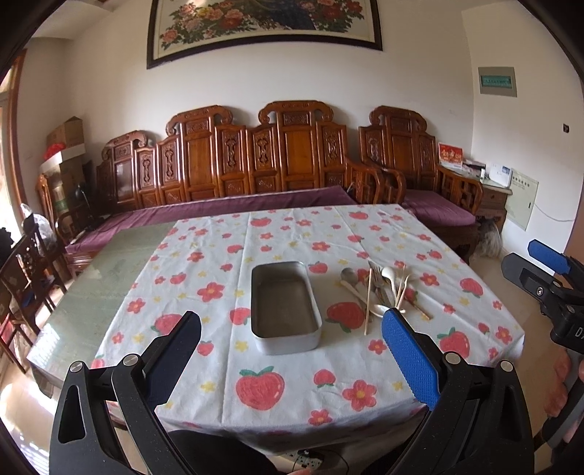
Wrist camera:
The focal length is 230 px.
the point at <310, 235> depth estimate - 28.9 inches.
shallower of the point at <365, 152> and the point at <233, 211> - The point at <233, 211>.
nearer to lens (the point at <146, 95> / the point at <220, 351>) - The point at <220, 351>.
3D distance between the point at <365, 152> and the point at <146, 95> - 69.7 inches.
